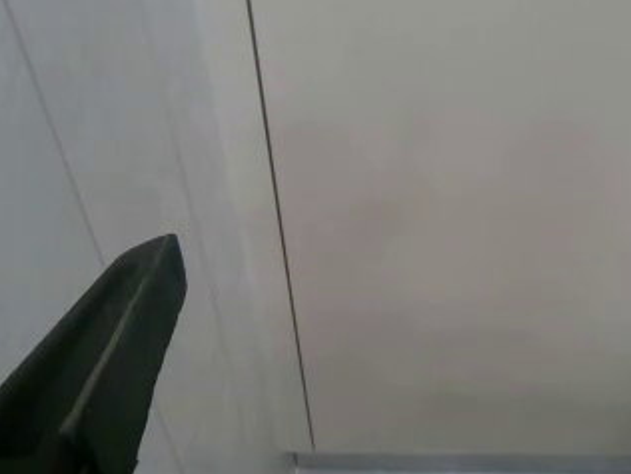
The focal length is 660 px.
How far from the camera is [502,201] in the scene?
19.72 inches

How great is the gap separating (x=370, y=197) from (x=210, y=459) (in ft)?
0.744

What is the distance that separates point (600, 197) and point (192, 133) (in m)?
0.307

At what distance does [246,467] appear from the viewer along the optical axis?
0.541 meters

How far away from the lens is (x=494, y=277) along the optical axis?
21.66 inches

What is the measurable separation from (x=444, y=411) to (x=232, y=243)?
31.7 centimetres

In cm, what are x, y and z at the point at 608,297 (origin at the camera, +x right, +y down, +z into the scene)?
(26.0, 5.3, 55.0)

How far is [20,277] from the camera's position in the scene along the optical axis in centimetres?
22.1

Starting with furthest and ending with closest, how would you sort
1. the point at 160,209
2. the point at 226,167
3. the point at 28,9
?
the point at 226,167 > the point at 160,209 > the point at 28,9

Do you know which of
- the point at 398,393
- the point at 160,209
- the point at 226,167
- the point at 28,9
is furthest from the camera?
the point at 398,393

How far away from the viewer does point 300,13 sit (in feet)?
1.400

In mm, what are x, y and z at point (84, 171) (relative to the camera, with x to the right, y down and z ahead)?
(-90, -25, 267)

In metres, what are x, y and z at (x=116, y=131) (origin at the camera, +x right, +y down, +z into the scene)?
(-0.087, -0.046, 0.298)

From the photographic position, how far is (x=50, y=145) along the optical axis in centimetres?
24.2

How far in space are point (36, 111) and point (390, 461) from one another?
63.9 centimetres

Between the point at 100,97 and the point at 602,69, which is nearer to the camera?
the point at 100,97

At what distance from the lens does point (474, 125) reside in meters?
0.462

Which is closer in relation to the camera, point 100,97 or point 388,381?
point 100,97

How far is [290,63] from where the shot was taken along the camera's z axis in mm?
449

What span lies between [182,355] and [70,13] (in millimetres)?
198

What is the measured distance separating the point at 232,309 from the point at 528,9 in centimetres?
29.9

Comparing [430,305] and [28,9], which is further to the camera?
[430,305]

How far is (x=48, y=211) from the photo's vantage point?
0.238m
